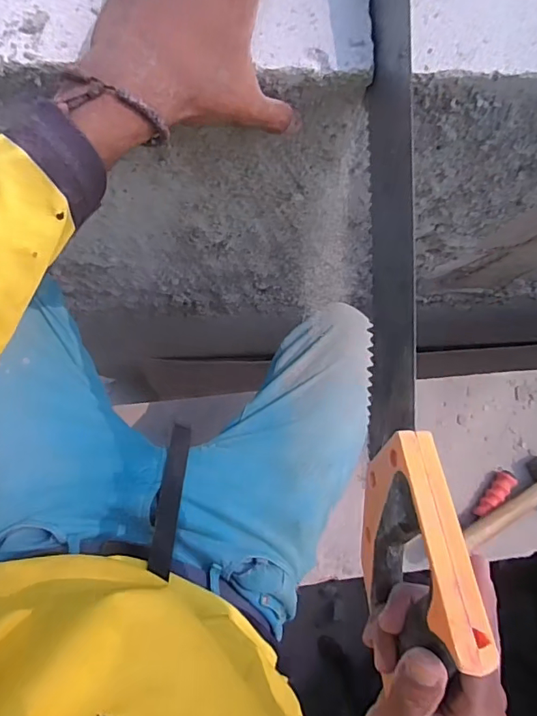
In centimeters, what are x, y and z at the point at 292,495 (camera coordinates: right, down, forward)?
(2.6, 15.6, 55.0)

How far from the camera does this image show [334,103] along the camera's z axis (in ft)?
1.157

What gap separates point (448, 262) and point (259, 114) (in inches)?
21.41

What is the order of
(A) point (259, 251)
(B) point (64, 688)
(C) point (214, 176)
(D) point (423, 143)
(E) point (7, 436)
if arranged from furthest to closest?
(A) point (259, 251)
(E) point (7, 436)
(C) point (214, 176)
(D) point (423, 143)
(B) point (64, 688)

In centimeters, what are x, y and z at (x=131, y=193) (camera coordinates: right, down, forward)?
(-13.1, -15.6, 46.5)

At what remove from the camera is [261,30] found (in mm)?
315

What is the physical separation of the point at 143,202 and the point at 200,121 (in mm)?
207

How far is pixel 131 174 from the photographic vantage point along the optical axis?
0.427 meters

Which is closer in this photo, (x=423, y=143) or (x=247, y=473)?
(x=423, y=143)

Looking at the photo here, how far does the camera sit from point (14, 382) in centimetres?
54.2

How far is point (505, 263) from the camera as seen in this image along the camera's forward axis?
82.8 cm

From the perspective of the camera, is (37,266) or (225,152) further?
(225,152)

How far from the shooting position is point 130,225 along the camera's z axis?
1.793ft

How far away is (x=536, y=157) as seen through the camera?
17.58 inches

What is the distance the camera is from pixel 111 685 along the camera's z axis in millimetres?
271

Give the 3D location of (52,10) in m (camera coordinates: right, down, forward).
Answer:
(-0.133, -0.212, 0.300)

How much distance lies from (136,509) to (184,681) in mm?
236

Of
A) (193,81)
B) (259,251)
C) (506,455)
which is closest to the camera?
(193,81)

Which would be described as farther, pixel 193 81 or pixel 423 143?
pixel 423 143

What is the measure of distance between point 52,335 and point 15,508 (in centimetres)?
19.9

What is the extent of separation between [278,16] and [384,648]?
1.304 ft

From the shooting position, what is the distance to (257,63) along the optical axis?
314 millimetres

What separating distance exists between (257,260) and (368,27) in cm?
40.2
